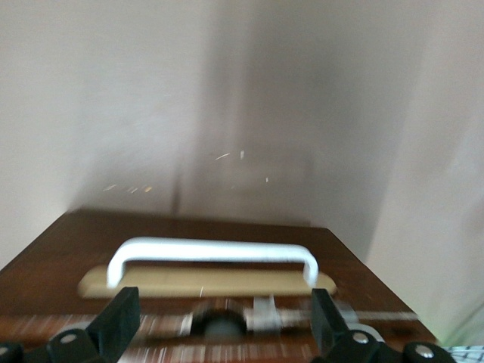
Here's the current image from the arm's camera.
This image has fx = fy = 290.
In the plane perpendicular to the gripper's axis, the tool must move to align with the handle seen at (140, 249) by 0.066 meters to the left and 0.010 meters up.
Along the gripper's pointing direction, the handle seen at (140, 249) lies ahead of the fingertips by 0.051 meters.
